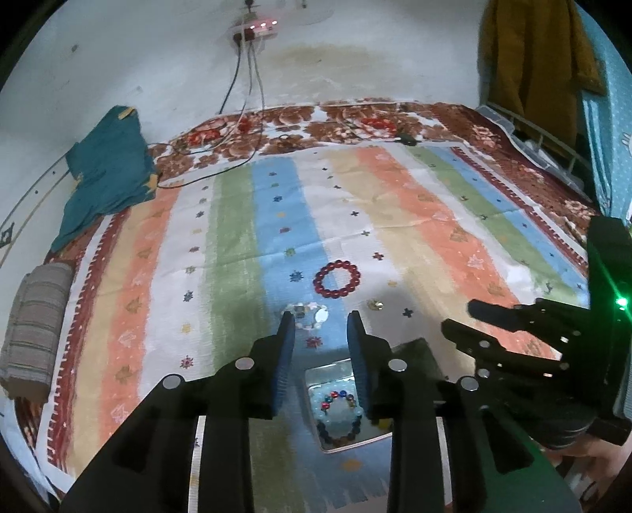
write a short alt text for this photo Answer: a gripper reaches over a striped bedsheet with beaded bracelets and a small clear container on it.
i need the depth for the small metal tray at <328, 375>
Report lengths in millimeters. Roughly is fine. Answer: That's 253 millimetres.
Is the spot at <245, 261> less than 300 millimetres from the camera? Return a boolean. Answer: False
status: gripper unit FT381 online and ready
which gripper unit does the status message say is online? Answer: the status message says unit FT381 is online.
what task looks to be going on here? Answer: putting bracelets into a container
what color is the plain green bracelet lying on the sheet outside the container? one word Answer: red
What is the distance between the camera and the spot at <461, 367>? Report lengths in millimeters. Roughly is fine. Answer: 266 millimetres.
